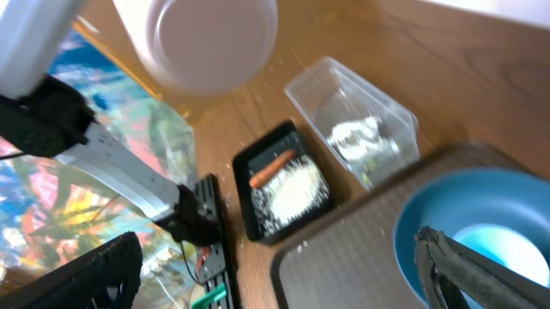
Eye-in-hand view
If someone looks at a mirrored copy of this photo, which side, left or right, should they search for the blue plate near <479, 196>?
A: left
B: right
A
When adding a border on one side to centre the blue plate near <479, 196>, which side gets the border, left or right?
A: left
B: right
B
